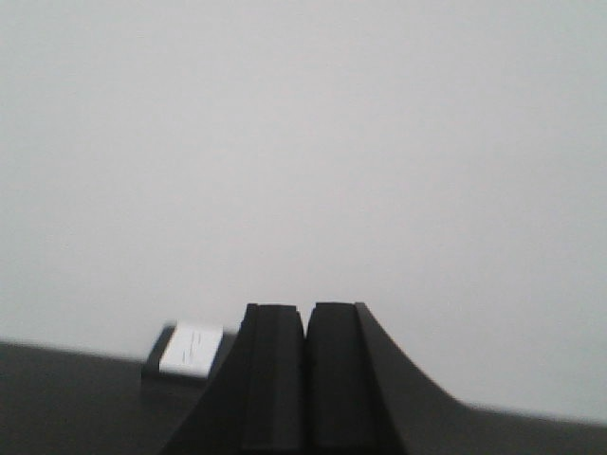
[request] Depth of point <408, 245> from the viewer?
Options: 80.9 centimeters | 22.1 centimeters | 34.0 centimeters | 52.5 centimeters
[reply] 80.9 centimeters
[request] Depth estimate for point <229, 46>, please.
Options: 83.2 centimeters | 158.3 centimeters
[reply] 83.2 centimeters
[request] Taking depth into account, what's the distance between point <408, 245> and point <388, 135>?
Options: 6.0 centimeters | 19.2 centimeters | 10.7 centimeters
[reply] 19.2 centimeters
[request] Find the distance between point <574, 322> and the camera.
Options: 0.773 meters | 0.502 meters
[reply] 0.773 meters
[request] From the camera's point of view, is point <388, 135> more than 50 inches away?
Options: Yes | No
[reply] No
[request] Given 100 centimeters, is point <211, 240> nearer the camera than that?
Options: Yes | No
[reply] Yes
